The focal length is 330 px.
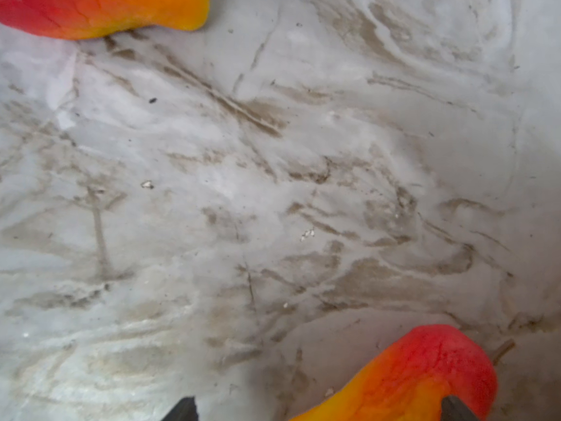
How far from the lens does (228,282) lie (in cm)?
12.9

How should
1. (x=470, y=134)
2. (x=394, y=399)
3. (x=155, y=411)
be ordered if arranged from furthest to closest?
1. (x=470, y=134)
2. (x=155, y=411)
3. (x=394, y=399)

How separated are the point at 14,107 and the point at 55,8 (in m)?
0.039

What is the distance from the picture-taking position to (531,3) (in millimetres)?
155

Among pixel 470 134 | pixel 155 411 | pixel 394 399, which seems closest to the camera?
pixel 394 399

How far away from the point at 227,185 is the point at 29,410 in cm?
9.8

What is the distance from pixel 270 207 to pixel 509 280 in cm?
11.1

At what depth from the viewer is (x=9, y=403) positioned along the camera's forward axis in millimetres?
120

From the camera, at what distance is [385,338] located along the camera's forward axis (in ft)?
0.424

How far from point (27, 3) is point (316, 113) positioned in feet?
0.325

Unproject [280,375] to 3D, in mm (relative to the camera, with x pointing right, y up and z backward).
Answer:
(0, -60, -125)

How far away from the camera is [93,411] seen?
0.121m

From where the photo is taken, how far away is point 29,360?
4.82 inches

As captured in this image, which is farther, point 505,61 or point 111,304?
point 505,61

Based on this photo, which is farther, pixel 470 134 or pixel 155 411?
pixel 470 134

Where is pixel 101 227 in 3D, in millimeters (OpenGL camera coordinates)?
(-65, -6, -130)

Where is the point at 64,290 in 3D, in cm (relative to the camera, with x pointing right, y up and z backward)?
(-7.6, -2.7, -12.6)

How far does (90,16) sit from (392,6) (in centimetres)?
12.2

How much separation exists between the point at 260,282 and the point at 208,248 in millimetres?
23

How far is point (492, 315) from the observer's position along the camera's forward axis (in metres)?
0.133

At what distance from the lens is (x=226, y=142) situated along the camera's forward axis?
0.448 ft

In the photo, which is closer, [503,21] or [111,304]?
[111,304]

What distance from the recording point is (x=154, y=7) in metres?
0.120
